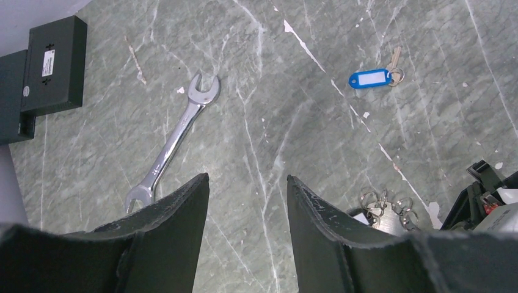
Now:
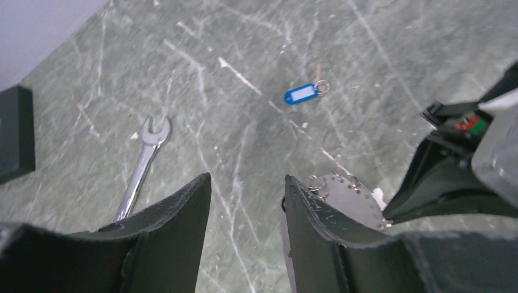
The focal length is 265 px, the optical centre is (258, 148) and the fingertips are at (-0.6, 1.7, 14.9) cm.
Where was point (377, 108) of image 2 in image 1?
[457, 112]
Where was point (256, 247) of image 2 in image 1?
[286, 232]
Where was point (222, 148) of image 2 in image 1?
[269, 122]
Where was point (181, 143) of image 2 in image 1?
[227, 107]
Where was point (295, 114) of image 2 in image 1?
[358, 100]
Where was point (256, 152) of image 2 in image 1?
[306, 134]
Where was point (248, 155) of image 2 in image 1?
[297, 135]
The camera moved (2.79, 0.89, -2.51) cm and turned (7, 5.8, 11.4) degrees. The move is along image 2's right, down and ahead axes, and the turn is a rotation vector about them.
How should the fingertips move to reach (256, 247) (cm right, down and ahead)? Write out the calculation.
Same point in image 1: (286, 232)
Lens distortion: small
Without the rotation = (286, 232) rotated by (-7, -5.8, -11.4) degrees = (280, 263)
Disparity in x = 280 - 256 = 24 px
Pixels from centre = 280 - 258 = 22 px
Depth = (focal length * move right - pixels from centre * move ahead) / disparity = (265 * 2.79 - 22 * (-2.51)) / 24 = (739.35 - (-55.22)) / 24 = 794.57 / 24 = 33.1 cm
Right of the camera = (x - centre x) * depth / focal length = (256 - 258) * 33.1 / 265 = -0.2 cm
Down from the camera = (y - centre y) * depth / focal length = (247 - 148) * 33.1 / 265 = 12.4 cm
Offset = (right, down, depth) - fingertips = (-0.2, 12.4, 33.1) - (-0.6, 1.7, 14.9) = (0.4, 10.7, 18.2) cm
If I closed now, would that point be between the fingertips? no
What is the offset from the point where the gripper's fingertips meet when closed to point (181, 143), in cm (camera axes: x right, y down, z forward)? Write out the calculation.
Same point in image 1: (227, 107)
Lens distortion: small
Without the rotation = (227, 107) rotated by (-7, -5.8, -11.4) degrees = (196, 149)
Disparity in x = 196 - 181 = 15 px
Pixels from centre = 196 - 258 = -62 px
Depth = (focal length * move right - pixels from centre * move ahead) / disparity = (265 * 2.79 - (-62) * (-2.51)) / 15 = (739.35 - 155.62) / 15 = 583.73 / 15 = 38.9 cm
Right of the camera = (x - centre x) * depth / focal length = (181 - 258) * 38.9 / 265 = -11.3 cm
Down from the camera = (y - centre y) * depth / focal length = (143 - 148) * 38.9 / 265 = -0.7 cm
Offset = (right, down, depth) - fingertips = (-11.3, -0.7, 38.9) - (-0.6, 1.7, 14.9) = (-10.7, -2.4, 24.0) cm
If I closed now, would that point be between the fingertips? no
